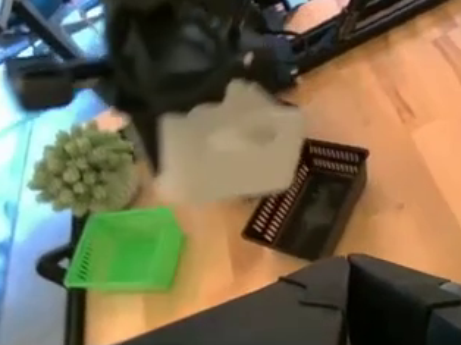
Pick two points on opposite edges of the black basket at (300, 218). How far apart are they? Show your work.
True size ≈ 15.6 cm
Opposite edges: (283, 252), (334, 145)
Apparent size = √((334 - 283)² + (252 - 145)²) = 119 px
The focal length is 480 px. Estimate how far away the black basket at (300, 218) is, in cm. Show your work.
Distance from the camera = focal length × true size / apparent size = 480 × 15.6 / 119 = 62.9 cm
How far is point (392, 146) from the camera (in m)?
0.661
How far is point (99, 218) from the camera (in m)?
0.711
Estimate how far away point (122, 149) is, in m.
0.727
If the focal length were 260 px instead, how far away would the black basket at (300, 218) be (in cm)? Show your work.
Distance from the camera = focal length × true size / apparent size = 260 × 15.6 / 119 = 34.1 cm
